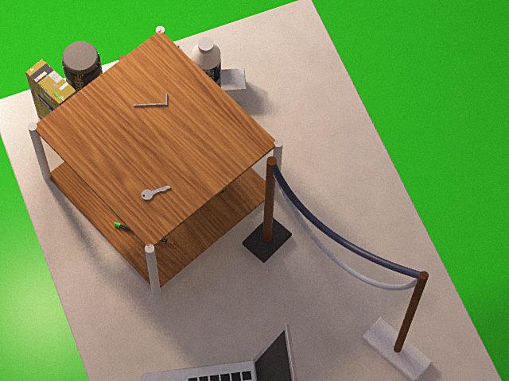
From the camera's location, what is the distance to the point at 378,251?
94.63 inches

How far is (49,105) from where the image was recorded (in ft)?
7.830

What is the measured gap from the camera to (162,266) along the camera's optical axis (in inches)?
93.53

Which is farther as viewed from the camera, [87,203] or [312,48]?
[312,48]

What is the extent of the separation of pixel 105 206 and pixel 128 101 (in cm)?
23.3

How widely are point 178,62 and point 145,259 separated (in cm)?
36.8

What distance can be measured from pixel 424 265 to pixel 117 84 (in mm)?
653

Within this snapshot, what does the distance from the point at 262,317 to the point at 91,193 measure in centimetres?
40.4

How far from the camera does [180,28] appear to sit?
3578 mm

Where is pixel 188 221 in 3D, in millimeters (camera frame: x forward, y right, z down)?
(2415, -122, 57)

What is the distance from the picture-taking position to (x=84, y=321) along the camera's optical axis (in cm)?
233.7

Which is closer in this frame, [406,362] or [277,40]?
[406,362]

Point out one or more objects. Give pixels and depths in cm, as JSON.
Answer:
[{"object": "bottle", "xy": [207, 58], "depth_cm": 246.1}, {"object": "cube", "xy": [234, 83], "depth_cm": 249.6}]

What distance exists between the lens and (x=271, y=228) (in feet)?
7.697

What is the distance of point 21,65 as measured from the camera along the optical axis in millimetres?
3520

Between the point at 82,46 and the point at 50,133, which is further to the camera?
the point at 82,46

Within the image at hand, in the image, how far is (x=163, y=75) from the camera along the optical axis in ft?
7.622

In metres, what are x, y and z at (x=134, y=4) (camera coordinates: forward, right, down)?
(3.610, -0.334, -0.520)
